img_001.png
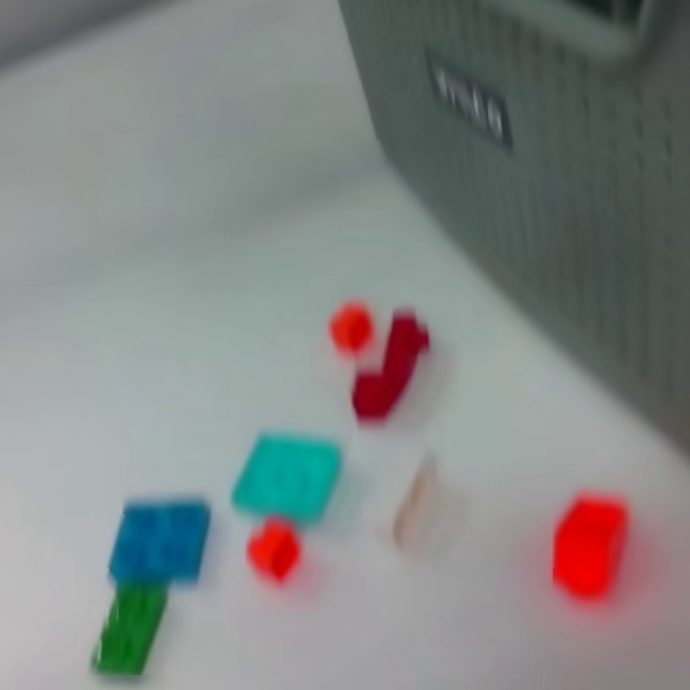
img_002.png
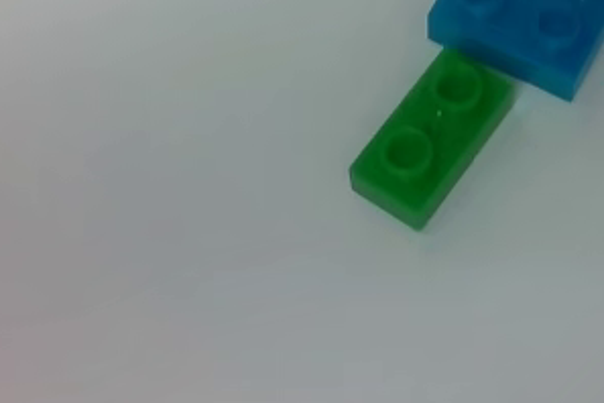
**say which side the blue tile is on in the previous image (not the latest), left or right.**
left

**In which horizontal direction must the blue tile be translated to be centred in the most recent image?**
left

